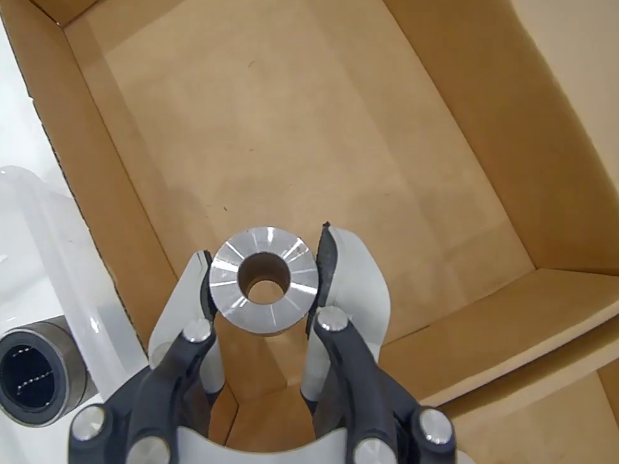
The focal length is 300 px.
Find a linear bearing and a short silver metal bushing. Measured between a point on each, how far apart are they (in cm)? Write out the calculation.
Linear bearing: at (36, 372), depth ≈ 16.3 cm
Short silver metal bushing: at (226, 275), depth ≈ 10.8 cm
Offset in the image plane ≈ 12.8 cm
Depth offset = 16.3 - 10.8 = 5.5 cm
Total distance = √(offset in the image plane² + depth offset²) = √(12.8² + 5.5²) = 13.9 cm
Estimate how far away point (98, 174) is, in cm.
17.2
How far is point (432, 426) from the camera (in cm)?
6.6
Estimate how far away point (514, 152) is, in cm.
14.7
